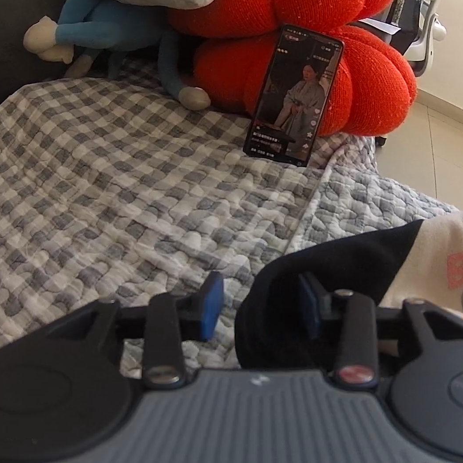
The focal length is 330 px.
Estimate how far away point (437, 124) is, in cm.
169.8
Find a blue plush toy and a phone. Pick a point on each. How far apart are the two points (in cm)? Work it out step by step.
Blue plush toy: at (93, 22), depth ≈ 37.9 cm
Phone: at (306, 58), depth ≈ 34.4 cm
Gap across the image ≈ 30.6 cm
Depth gap = 37.9 − 34.4 = 3.5 cm
Straight-line distance = √(gap across the image² + depth gap²) = √(30.6² + 3.5²) = 30.8 cm
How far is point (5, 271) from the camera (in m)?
0.204
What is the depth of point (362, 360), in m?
0.063
